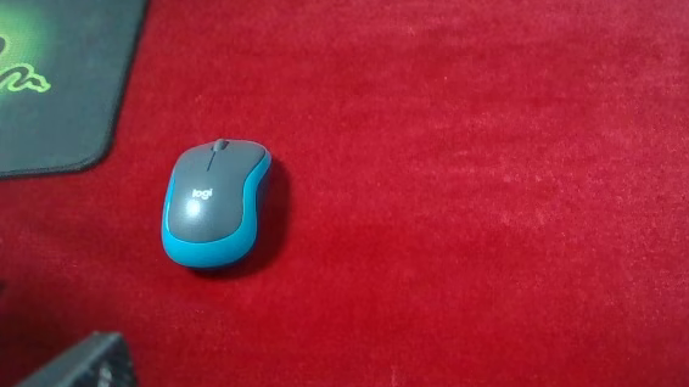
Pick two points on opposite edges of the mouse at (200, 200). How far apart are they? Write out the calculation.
Real size ≈ 5.5 cm
Endpoints: (165, 194), (259, 211)
Apparent size = sqrt((259 - 165)^2 + (211 - 194)^2) = 96 px
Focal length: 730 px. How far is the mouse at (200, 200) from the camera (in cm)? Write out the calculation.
Depth = focal length * real size / apparent size = 730 * 5.5 / 96 = 41.8 cm
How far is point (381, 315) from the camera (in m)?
0.400
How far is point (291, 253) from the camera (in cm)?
43.2
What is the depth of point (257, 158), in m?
0.445
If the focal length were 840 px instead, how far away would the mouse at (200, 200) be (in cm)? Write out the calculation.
Depth = focal length * real size / apparent size = 840 * 5.5 / 96 = 48.1 cm
